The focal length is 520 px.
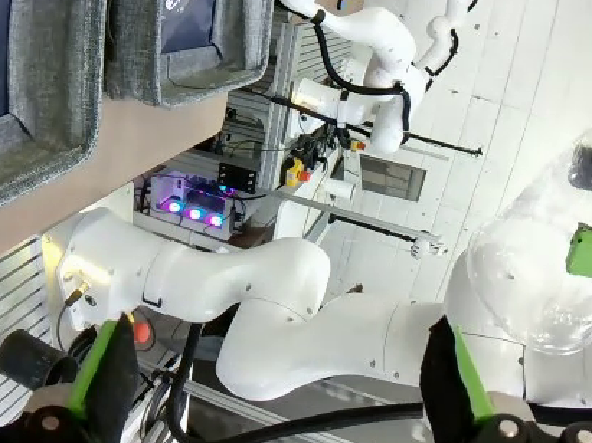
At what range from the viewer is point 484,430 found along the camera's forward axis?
0.099 metres

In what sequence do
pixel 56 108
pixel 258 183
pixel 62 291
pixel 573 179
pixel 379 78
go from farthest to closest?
pixel 258 183 → pixel 379 78 → pixel 62 291 → pixel 56 108 → pixel 573 179

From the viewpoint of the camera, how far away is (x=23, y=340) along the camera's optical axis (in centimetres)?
69.9

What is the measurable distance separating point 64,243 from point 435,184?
2.916 m

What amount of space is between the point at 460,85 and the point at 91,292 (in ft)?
9.178

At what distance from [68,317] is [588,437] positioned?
2.758 ft

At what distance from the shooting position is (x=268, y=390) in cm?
67.6

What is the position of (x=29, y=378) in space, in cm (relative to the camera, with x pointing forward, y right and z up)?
(67.7, -38.7, -23.6)

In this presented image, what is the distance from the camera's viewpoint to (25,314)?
72.2 cm

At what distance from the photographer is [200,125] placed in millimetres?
799

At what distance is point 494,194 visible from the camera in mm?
3275

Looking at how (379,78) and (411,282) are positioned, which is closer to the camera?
(379,78)

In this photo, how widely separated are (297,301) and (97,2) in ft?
1.571

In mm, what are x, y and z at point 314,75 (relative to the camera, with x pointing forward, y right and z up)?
(1888, 74, 539)

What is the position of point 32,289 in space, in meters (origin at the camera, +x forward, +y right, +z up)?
(0.726, -0.400, -0.108)

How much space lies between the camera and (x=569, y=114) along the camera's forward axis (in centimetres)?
291.7

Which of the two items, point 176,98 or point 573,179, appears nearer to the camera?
point 573,179

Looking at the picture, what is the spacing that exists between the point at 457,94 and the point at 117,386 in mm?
3242

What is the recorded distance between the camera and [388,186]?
281.2 centimetres

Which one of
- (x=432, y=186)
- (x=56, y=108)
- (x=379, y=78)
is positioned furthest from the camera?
(x=432, y=186)

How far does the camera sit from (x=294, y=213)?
1972 millimetres

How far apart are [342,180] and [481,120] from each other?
1.106 metres

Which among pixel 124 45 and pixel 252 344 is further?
pixel 252 344
